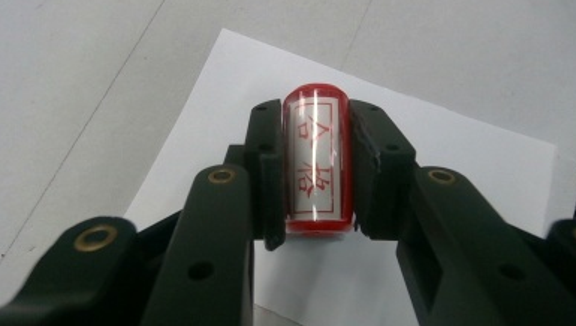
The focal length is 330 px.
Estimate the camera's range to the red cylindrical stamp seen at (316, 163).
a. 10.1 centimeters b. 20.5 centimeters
a. 10.1 centimeters

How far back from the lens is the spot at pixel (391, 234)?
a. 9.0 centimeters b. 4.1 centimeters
a. 9.0 centimeters

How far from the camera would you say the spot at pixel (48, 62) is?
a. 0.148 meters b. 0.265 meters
a. 0.148 meters

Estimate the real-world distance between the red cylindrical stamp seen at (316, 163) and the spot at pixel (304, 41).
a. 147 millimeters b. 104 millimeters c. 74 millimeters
c. 74 millimeters

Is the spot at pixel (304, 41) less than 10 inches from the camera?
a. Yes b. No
a. Yes

